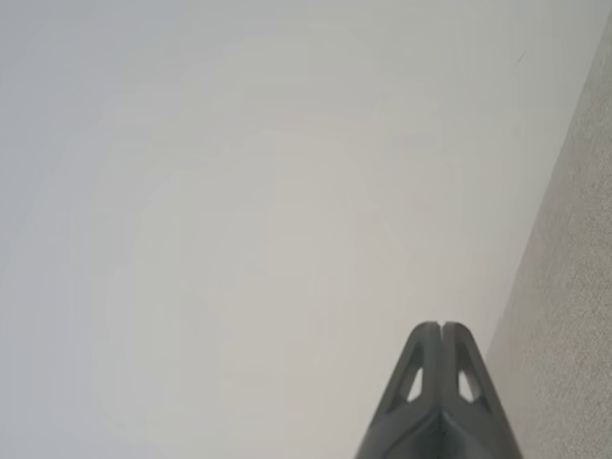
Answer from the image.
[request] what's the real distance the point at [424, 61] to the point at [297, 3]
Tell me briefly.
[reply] Estimated: 5.1 in.
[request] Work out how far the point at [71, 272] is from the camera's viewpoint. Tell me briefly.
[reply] Roughly 24.5 in.
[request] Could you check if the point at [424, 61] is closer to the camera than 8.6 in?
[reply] No
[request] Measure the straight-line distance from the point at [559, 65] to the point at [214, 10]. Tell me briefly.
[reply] Roughly 13.3 in in a straight line.
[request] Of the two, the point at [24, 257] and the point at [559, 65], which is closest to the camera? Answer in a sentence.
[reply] It looks like the point at [559, 65] is nearer.
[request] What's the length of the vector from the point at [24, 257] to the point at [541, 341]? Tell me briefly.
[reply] approx 21.5 in
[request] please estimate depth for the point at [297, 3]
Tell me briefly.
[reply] Roughly 19.1 in.
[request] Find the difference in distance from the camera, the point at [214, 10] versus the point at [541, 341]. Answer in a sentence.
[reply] The point at [214, 10] is 7.0 in farther back.
